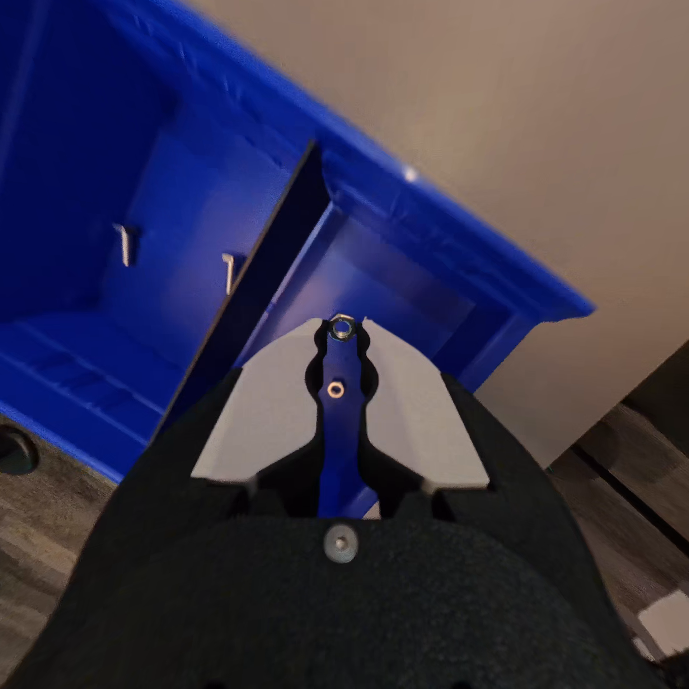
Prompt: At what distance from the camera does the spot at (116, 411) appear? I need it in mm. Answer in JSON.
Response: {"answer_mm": 191}

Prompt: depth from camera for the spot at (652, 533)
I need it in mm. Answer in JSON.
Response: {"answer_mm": 1084}

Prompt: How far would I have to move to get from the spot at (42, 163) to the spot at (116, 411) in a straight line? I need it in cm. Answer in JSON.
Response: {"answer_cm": 15.0}

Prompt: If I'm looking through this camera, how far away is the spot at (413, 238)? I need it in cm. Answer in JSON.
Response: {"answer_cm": 16.5}

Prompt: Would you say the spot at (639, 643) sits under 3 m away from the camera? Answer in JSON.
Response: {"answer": true}

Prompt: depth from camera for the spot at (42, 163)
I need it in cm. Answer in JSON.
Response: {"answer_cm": 16.4}

